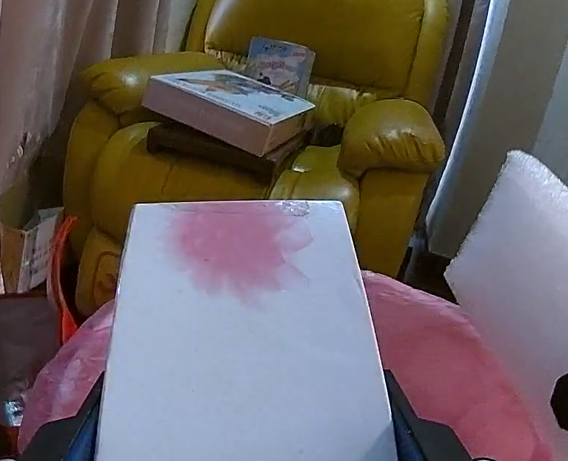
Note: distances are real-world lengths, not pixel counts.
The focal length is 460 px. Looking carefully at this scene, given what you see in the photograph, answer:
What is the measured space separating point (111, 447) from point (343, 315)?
6.5 centimetres

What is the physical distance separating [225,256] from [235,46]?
148.0cm

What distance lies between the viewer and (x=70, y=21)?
1049 millimetres

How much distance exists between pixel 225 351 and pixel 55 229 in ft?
3.68

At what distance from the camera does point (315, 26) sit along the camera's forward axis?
1365 millimetres

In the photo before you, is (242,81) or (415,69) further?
(415,69)

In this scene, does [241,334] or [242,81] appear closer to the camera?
[241,334]

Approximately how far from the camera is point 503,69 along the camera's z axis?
4.486ft

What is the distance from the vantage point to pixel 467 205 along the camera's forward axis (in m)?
1.64

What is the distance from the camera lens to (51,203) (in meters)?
1.24

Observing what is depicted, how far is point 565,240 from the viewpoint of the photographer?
0.11m

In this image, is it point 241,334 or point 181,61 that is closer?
point 241,334

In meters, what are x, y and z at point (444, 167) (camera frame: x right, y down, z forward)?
(0.635, -0.254, 1.719)

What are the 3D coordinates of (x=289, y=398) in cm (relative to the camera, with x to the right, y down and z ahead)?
(0.1, 3.7, 9.6)

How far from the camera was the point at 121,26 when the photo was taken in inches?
49.05

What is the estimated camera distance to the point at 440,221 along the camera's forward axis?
1705 millimetres

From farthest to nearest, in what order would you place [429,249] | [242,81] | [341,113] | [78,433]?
[429,249] > [341,113] > [242,81] > [78,433]

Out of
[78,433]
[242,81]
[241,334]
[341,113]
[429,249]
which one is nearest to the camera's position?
[78,433]

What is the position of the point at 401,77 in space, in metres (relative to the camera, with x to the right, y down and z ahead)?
(0.381, -0.494, 1.379)

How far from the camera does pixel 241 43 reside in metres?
1.44

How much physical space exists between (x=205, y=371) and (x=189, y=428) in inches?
0.57

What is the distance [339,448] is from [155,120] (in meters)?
1.00

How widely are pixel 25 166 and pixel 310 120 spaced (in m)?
0.78
